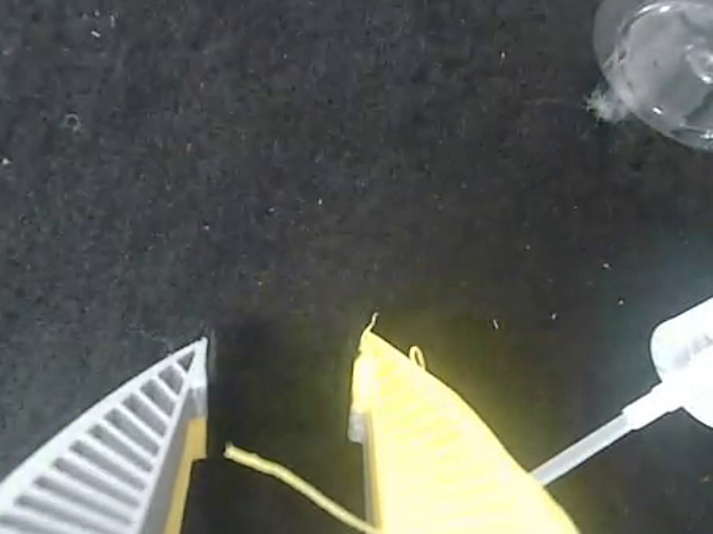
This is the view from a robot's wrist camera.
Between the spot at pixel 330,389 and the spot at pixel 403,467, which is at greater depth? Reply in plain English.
In this photo, of the spot at pixel 330,389 and the spot at pixel 403,467, the more distant one is the spot at pixel 330,389.

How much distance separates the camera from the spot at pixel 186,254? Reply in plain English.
The distance from the camera to the spot at pixel 186,254 is 136 mm.

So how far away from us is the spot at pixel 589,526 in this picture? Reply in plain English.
The camera depth at the spot at pixel 589,526 is 148 mm.

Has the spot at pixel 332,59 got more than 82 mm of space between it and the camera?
yes

